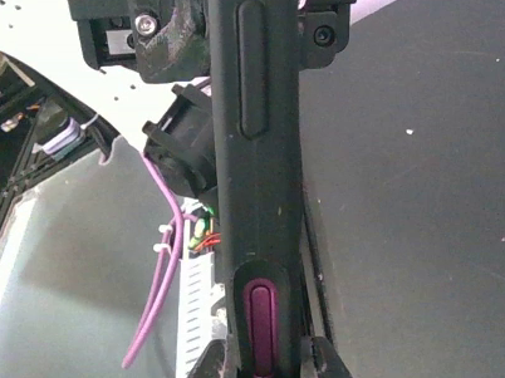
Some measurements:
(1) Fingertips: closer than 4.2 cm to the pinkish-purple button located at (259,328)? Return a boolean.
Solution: true
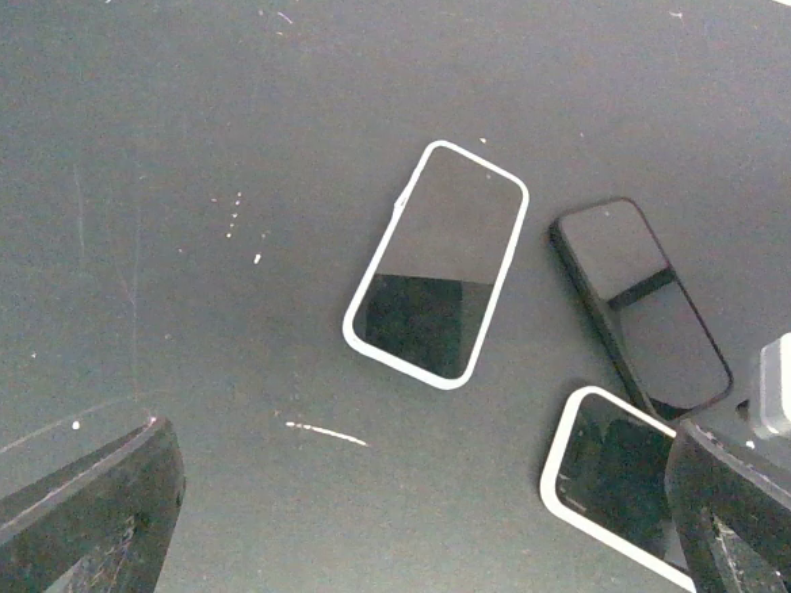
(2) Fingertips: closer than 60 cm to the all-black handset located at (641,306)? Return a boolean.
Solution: true
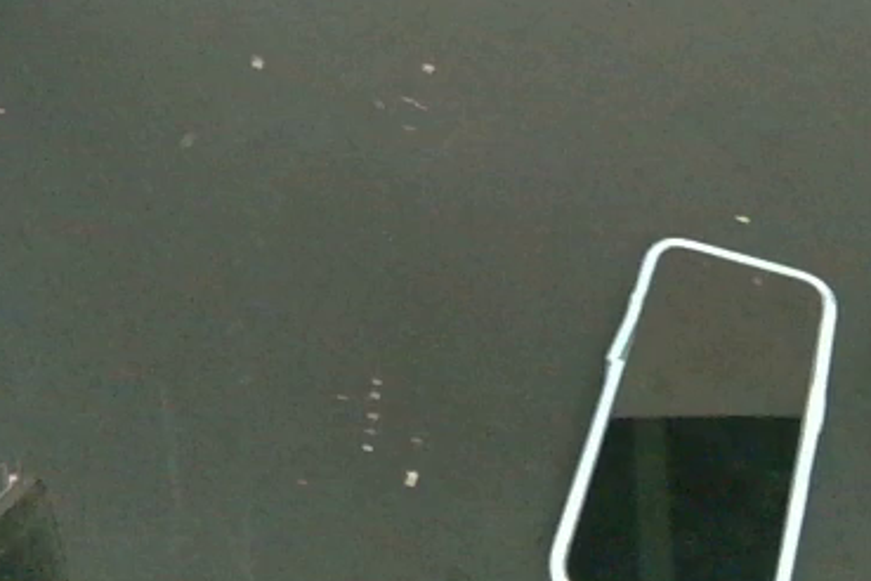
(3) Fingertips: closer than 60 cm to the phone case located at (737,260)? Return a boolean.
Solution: true
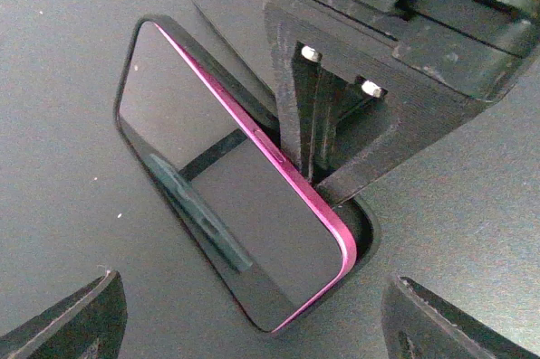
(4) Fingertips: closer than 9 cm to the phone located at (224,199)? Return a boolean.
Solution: true
